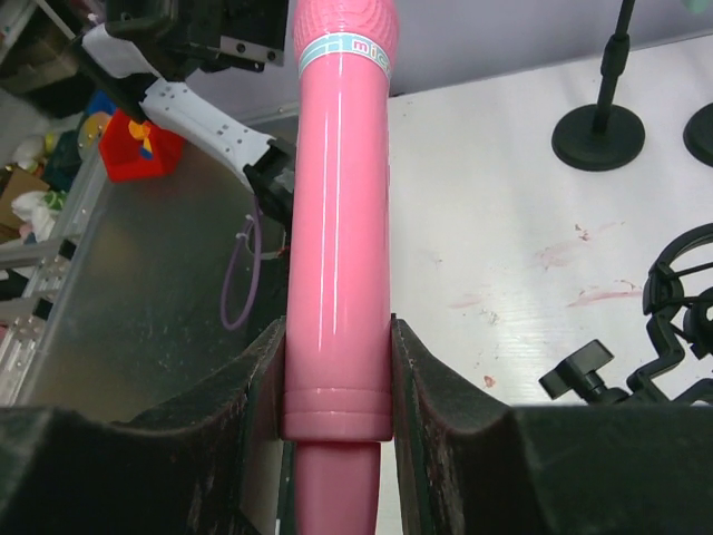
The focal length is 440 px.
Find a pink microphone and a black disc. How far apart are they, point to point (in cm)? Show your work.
Pink microphone: at (338, 365), depth ≈ 11.6 cm
Black disc: at (583, 149), depth ≈ 56.2 cm
Gap across the image ≈ 34.6 cm
Depth gap = 56.2 - 11.6 = 44.6 cm
Straight-line distance = √(gap across the image² + depth gap²) = √(34.6² + 44.6²) = 56.4 cm
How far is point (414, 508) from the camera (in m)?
0.077
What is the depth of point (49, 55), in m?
2.178
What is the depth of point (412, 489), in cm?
8.0
